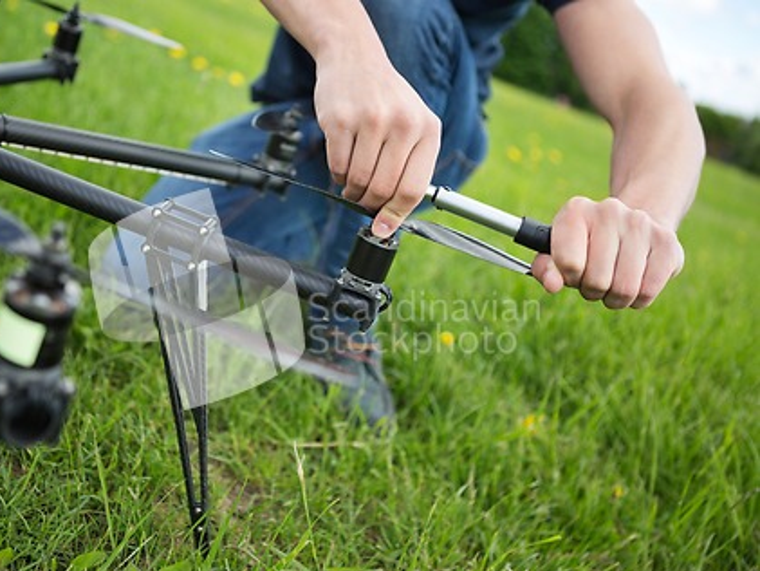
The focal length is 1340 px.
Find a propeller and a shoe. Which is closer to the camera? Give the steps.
Propeller: at (410, 226), depth ≈ 125.9 cm
Shoe: at (358, 365), depth ≈ 179.1 cm
Comparison: 125.9 < 179.1
Answer: propeller
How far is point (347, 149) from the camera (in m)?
1.194
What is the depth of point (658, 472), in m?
1.824
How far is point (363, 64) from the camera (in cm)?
122.3
